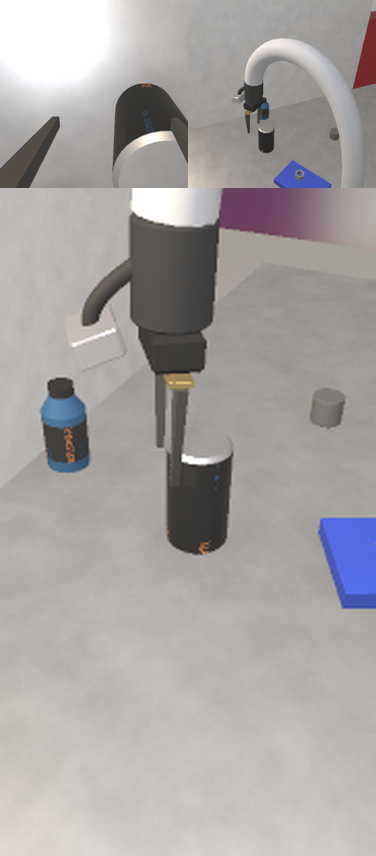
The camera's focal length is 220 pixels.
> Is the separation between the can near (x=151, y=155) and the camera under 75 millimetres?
nope
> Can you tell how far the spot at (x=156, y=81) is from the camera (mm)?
about 237 millimetres
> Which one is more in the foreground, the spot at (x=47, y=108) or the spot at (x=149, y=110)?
the spot at (x=149, y=110)
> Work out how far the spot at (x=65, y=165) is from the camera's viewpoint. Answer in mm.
about 283 millimetres
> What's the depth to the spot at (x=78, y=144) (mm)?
about 271 millimetres
